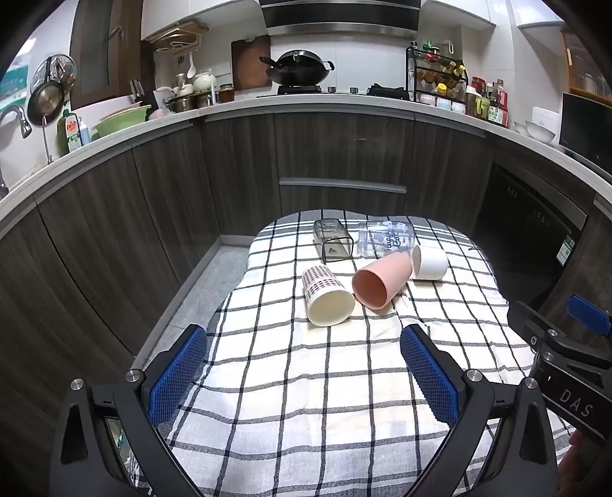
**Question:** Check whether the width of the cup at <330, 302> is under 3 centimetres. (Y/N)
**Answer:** N.

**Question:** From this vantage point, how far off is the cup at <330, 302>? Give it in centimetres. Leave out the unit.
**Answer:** 33.9

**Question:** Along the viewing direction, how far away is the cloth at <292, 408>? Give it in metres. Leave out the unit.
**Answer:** 0.256

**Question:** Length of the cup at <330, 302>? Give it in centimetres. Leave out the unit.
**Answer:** 9.7

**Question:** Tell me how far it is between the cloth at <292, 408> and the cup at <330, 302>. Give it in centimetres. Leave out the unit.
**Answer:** 15.9

